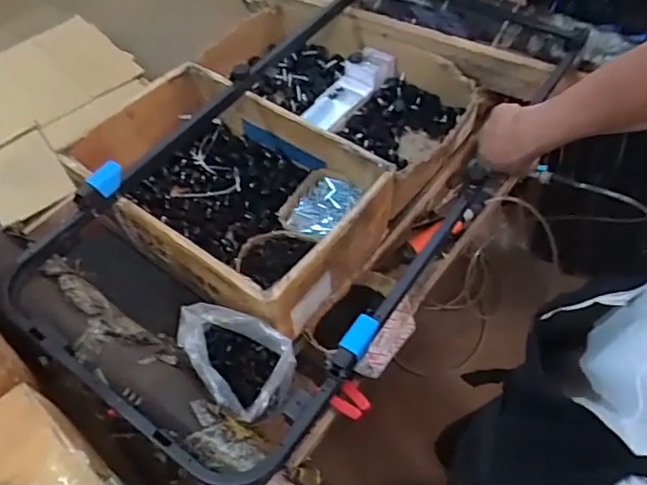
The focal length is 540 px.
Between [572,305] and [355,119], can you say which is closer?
[572,305]

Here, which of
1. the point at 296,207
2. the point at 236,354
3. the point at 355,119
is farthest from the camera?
the point at 355,119

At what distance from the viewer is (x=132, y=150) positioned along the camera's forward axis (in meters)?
1.141

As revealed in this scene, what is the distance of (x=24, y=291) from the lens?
75.3 cm

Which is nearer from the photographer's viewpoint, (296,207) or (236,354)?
(236,354)

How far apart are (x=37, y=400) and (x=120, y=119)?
622 mm

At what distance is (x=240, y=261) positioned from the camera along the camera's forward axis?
37.30 inches

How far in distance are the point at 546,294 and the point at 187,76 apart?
1.330 m

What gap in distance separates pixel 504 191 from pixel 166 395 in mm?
754

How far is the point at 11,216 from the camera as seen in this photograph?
6.357ft

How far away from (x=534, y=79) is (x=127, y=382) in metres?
0.909

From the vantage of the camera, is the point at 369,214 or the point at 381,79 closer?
the point at 369,214

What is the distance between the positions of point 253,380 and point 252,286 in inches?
6.61

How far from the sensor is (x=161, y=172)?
116.6 centimetres

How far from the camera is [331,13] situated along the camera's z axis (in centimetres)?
114.6

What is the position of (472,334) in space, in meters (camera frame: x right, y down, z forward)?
(0.450, 0.277, 1.654)

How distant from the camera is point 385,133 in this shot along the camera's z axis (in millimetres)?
1193

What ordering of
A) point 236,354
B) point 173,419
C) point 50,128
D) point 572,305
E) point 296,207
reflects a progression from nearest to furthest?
point 572,305 → point 173,419 → point 236,354 → point 296,207 → point 50,128

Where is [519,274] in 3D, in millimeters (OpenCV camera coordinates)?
(641, 105, 1783)

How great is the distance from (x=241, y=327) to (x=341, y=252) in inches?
8.28

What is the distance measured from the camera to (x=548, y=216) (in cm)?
136.0

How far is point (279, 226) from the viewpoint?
1.025 meters

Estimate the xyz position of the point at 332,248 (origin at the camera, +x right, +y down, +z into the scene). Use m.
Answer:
(0.014, 0.010, 0.880)
